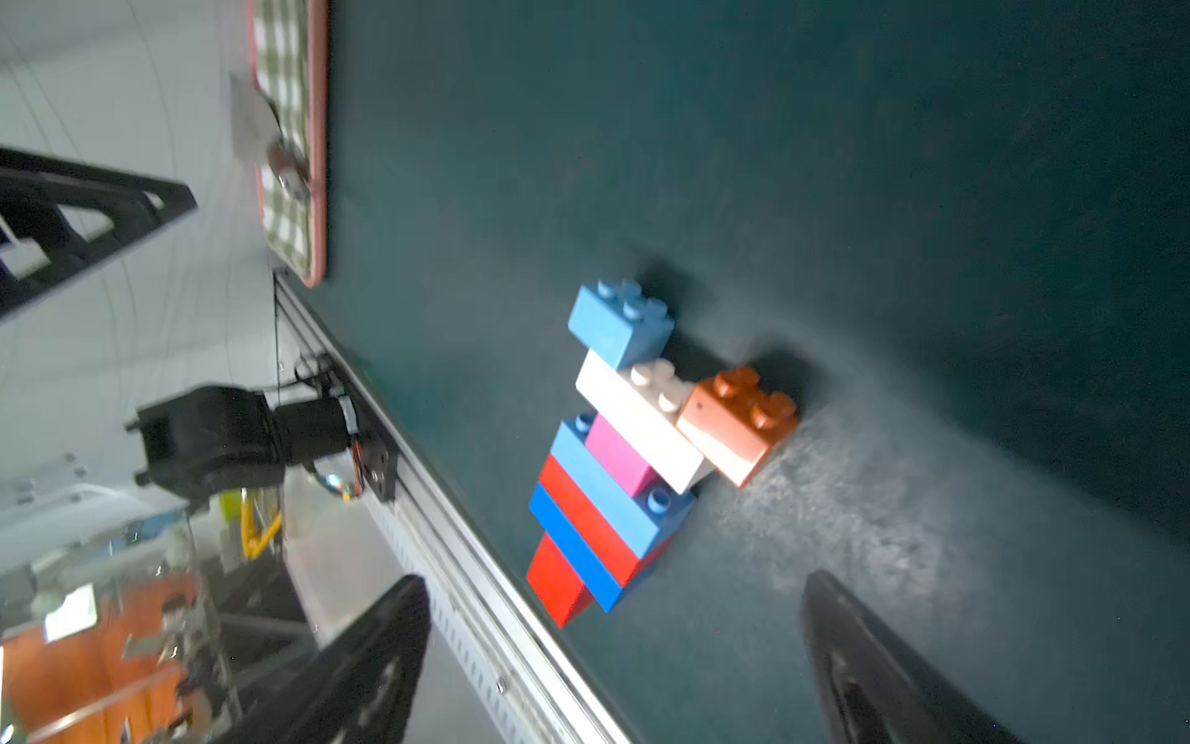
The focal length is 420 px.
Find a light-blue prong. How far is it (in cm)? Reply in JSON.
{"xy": [621, 325], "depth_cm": 17.3}
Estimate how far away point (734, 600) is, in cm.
18.5
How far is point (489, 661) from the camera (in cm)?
32.5
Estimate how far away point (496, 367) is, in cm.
28.3
